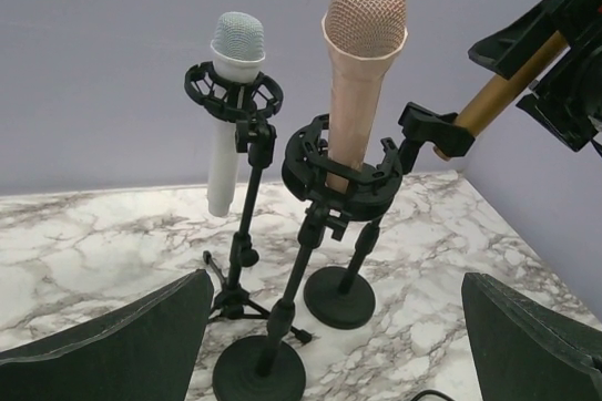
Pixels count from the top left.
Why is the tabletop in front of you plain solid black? It isn't; it has a white-and-grey marble pattern.
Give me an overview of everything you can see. Several black stands are on a marble-patterned table against a plain pale wall, with a white microphone and a pinkish one held in round black mounts. At the upper right, a gold-coloured rod is held by black clamp-like parts. Two dark gripper fingers reach in from the lower left and lower right.
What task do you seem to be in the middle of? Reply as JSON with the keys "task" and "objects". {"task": "placing microphones in stand holders or taking them out", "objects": ["microphones", "microphone stands"]}
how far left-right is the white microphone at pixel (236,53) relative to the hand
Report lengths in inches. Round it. left: 4
